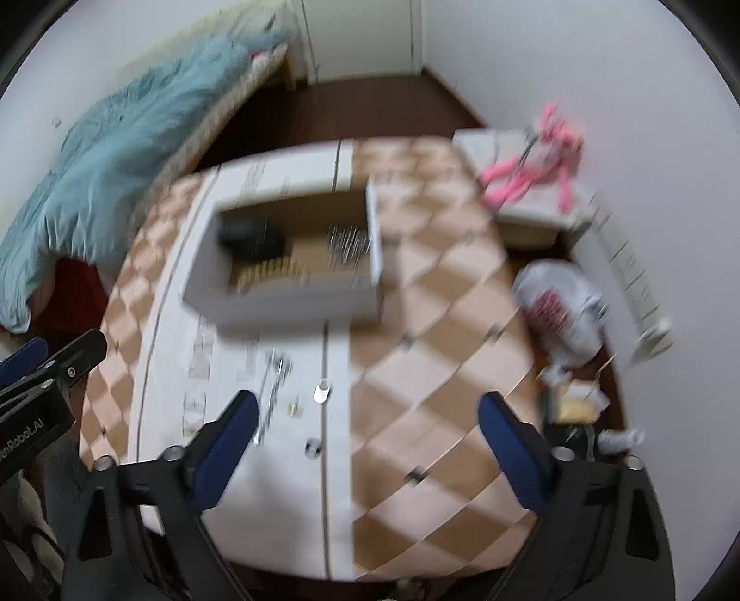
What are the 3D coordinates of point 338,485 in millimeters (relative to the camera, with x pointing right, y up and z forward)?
(-25, -142, 207)

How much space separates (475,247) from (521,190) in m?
0.579

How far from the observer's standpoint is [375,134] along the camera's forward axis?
1.222 metres

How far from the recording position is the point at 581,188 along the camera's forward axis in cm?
59.0

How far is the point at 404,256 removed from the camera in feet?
0.992

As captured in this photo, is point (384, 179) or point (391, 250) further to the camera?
point (384, 179)

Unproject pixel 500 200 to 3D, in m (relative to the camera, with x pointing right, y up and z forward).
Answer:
(0.346, 0.299, 0.649)

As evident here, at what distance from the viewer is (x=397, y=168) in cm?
37.6

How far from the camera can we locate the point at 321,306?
241mm

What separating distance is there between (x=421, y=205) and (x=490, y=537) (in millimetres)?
369

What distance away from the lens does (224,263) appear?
293 millimetres

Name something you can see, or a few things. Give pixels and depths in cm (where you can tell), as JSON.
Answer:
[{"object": "loose silver chain", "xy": [273, 393]}, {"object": "open cardboard box", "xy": [282, 303], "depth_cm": 23.2}, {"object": "wall power strip", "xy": [634, 282]}, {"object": "plastic bag", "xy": [560, 305], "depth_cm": 53.7}, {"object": "bead bracelet", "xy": [268, 273]}, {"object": "pink plush toy", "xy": [532, 171], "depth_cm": 66.6}]

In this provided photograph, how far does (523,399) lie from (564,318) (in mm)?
434

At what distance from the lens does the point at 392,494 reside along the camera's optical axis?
0.200m

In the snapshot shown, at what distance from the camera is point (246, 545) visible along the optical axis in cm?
17.9

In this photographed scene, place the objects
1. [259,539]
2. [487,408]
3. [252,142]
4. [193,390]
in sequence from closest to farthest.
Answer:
1. [487,408]
2. [259,539]
3. [193,390]
4. [252,142]

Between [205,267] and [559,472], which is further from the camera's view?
[205,267]

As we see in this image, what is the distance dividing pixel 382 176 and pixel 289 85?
7.168 feet
